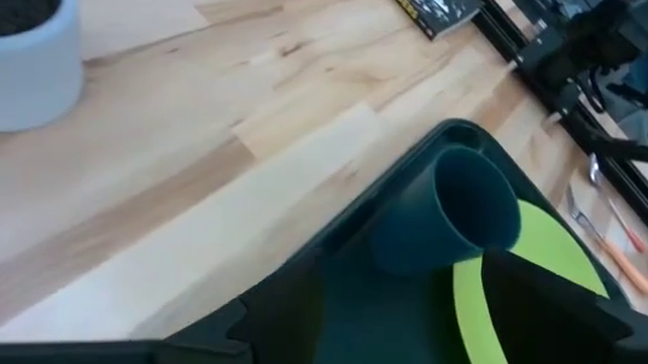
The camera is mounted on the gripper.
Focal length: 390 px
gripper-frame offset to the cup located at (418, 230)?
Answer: right: 1.0 inches / down: 2.3 inches / forward: 5.9 inches
